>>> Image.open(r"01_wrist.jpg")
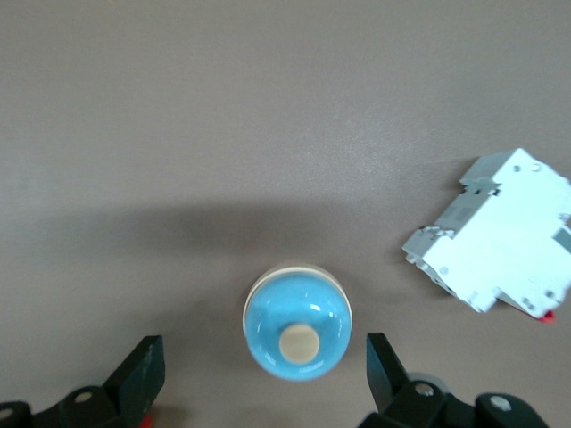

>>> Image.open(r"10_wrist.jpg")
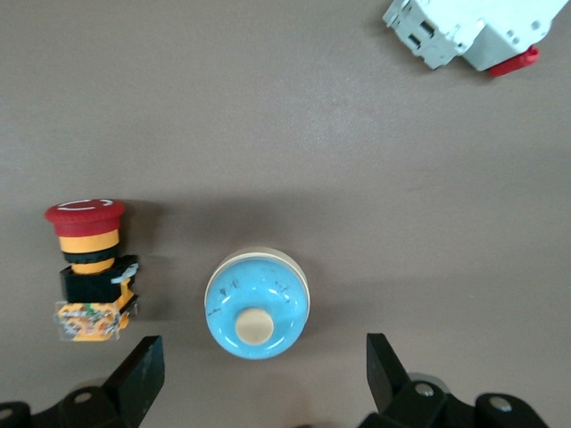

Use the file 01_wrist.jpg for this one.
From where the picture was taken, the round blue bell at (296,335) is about 171 mm away.
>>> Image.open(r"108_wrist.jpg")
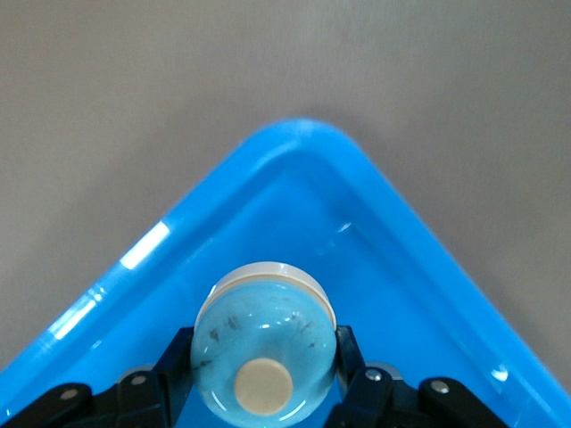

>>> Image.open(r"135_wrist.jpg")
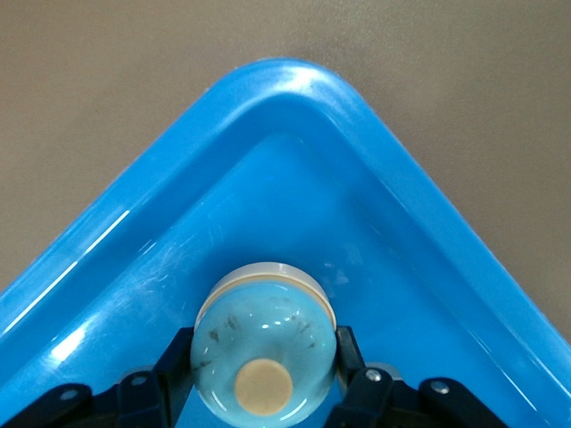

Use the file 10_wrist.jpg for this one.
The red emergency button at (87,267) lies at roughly 187 mm from the camera.
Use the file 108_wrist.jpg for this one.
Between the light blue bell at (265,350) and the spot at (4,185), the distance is 181 mm.
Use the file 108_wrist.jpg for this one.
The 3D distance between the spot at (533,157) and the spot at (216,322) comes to 189 mm.
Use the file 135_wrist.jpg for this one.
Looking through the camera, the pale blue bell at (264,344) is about 118 mm away.
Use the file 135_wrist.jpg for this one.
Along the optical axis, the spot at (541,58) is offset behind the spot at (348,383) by 35 mm.
